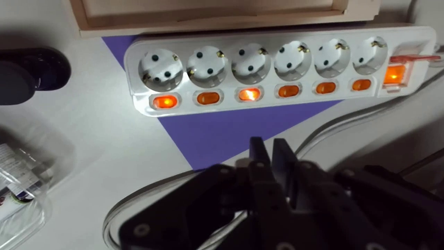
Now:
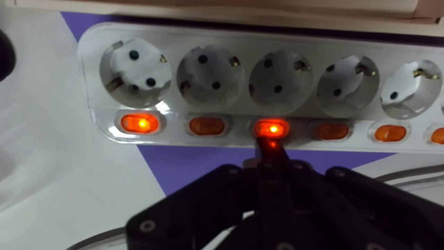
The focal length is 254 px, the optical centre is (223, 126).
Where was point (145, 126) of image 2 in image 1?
[169, 103]
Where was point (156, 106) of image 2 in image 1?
[174, 89]
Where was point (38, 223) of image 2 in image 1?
[92, 188]
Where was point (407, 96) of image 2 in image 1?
[334, 62]
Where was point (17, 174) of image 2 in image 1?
[76, 153]
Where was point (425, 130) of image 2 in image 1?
[347, 83]
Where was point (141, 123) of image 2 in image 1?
[166, 102]
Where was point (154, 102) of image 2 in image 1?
[173, 86]
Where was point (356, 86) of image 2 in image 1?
[301, 59]
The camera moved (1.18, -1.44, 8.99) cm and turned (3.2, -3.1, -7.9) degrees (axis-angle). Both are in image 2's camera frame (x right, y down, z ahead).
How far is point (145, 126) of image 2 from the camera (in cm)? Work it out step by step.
Match in image 1: (169, 103)
Lens distortion: small
With the camera's turn undone = (169, 103) rotated by (-3.2, 3.1, 7.9) degrees = (186, 111)
Shift in x = 186 - 145 = 41 px
Pixels from centre = 186 - 223 = -37 px
Depth = (focal length · move right - pixels from centre · move ahead) / shift = (254 · 1.18 - (-37) · 8.99) / 41 = (299.72 - (-332.63)) / 41 = 632.35 / 41 = 15.4 cm
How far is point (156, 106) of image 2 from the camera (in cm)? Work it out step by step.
Match in image 1: (174, 89)
Lens distortion: small
With the camera's turn undone = (174, 89) rotated by (-3.2, 3.1, 7.9) degrees = (193, 98)
Shift in x = 193 - 156 = 37 px
Pixels from centre = 193 - 223 = -30 px
Depth = (focal length · move right - pixels from centre · move ahead) / shift = (254 · 1.18 - (-30) · 8.99) / 37 = (299.72 - (-269.7)) / 37 = 569.42 / 37 = 15.4 cm
